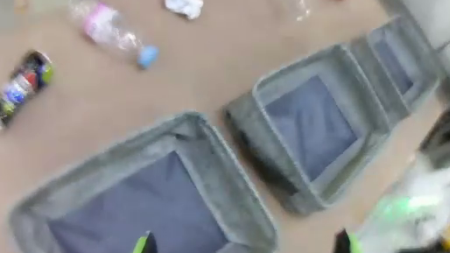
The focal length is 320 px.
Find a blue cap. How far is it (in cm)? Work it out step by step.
Position in the image: (147, 57)
Edges: (138, 64), (156, 47)
Size in the image = sqrt((156 - 138)^2 + (64 - 47)^2) = 25 px
True size: about 3.7 cm
Distance = focal length * true size / size in the image = 320 * 3.7 / 25 = 47.4 cm
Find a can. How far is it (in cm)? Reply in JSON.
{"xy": [32, 75], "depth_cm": 35.2}
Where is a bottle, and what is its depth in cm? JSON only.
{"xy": [102, 23], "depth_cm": 41.1}
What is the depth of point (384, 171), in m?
0.640
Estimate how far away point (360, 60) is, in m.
0.645
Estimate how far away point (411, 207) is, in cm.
83.2
